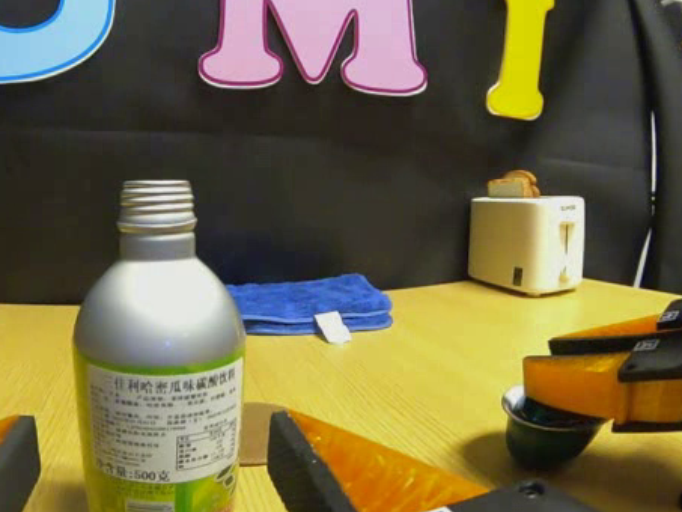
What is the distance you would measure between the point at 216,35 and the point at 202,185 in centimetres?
23.3

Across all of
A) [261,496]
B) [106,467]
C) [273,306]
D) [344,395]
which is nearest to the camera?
[106,467]

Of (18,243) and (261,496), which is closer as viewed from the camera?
(261,496)

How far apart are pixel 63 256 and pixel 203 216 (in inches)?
8.00

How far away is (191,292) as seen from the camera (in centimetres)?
16.0

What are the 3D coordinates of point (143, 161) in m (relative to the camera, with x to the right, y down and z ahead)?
(-0.251, -0.138, 0.569)

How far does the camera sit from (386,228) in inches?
30.51

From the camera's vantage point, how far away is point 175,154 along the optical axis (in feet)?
1.922

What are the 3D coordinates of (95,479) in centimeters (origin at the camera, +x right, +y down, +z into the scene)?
(-8.7, 10.7, 15.8)

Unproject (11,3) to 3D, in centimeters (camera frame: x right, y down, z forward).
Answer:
(-38.5, -36.4, 41.7)

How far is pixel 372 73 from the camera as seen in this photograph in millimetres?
670

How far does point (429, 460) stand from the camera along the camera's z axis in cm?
31.5

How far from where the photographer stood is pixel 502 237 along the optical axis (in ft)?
2.685

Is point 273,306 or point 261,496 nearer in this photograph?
point 261,496

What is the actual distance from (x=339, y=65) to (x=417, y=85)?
5.42 inches

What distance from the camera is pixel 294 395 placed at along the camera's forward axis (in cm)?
41.6

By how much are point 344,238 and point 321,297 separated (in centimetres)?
12.7

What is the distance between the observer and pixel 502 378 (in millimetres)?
452

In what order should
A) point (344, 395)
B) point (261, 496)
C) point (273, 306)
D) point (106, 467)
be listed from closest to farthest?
point (106, 467)
point (261, 496)
point (344, 395)
point (273, 306)

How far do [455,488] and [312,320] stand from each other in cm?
48.7

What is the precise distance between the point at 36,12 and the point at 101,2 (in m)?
0.087

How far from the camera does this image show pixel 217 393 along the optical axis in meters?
0.162

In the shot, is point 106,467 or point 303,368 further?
point 303,368
